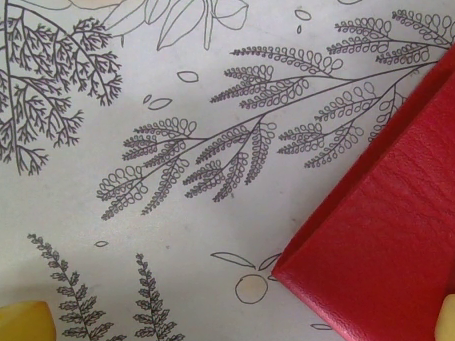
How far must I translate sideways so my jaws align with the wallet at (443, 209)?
4.6 centimeters to the right
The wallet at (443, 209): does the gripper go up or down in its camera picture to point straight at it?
up
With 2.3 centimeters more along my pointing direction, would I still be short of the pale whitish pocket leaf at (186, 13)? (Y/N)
Y
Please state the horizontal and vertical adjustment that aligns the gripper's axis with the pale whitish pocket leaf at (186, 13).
1.6 centimeters to the left and 6.5 centimeters up
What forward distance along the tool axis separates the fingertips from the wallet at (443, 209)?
roughly 0.9 centimeters
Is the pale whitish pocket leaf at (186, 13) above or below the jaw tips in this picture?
above
